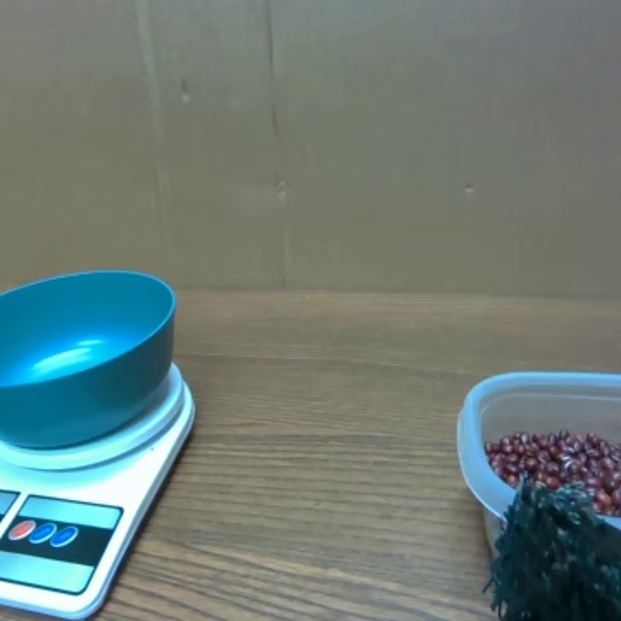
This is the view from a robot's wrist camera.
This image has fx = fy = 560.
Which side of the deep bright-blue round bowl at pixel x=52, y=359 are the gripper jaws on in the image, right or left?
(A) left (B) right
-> B
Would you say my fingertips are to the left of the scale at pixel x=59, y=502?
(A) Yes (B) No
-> B
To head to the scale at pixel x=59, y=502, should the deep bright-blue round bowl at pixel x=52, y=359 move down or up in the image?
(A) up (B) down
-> B
